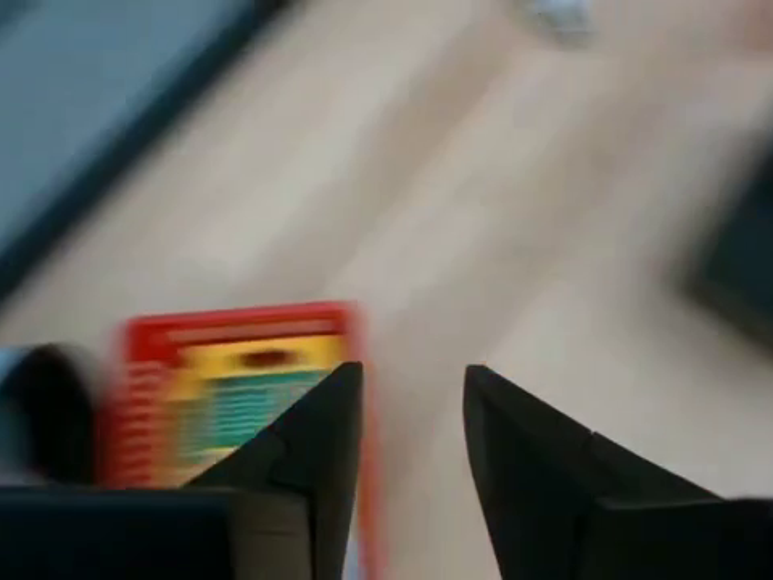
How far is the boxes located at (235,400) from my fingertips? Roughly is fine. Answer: Something like 16 centimeters.
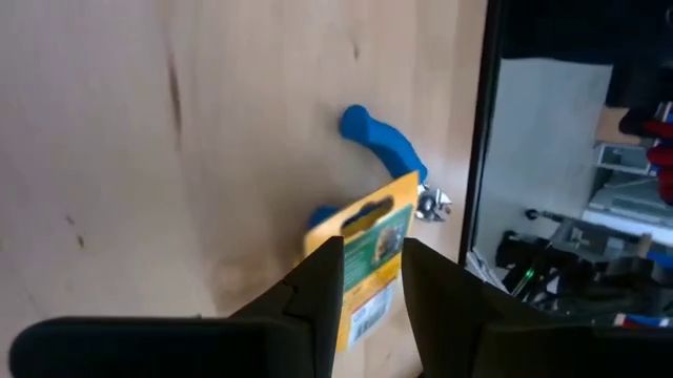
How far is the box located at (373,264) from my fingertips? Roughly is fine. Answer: Something like 6 centimeters.
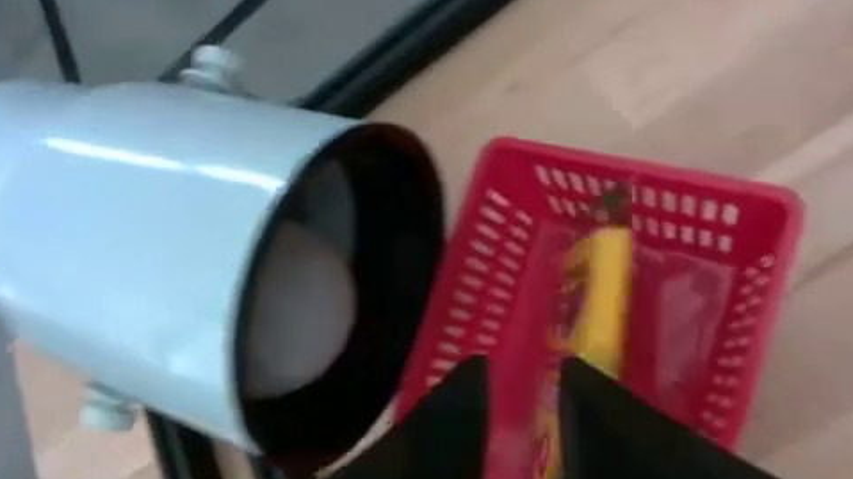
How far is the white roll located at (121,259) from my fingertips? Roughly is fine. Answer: Something like 10 centimeters.
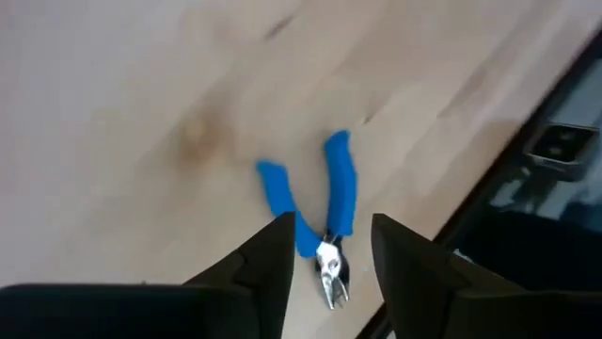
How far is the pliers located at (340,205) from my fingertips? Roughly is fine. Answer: Something like 12 centimeters.
